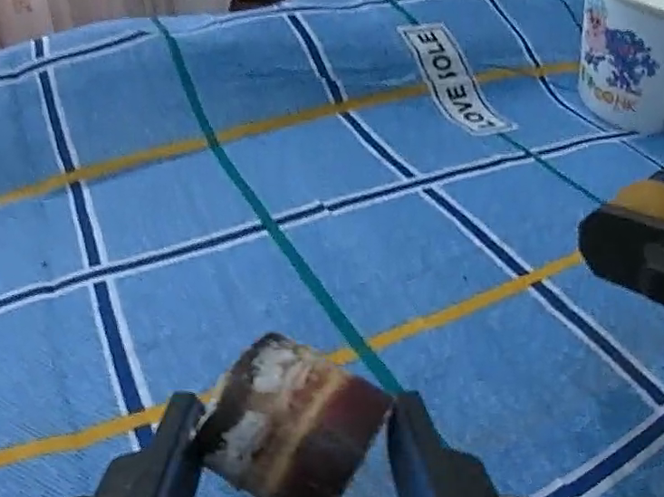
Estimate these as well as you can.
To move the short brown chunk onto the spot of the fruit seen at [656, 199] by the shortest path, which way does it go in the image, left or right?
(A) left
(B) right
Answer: (B)
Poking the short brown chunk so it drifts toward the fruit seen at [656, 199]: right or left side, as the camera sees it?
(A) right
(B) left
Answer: (B)
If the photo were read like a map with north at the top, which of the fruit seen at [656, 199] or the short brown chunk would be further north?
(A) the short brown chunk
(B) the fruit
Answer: (B)
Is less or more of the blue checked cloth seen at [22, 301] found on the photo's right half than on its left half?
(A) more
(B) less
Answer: (B)
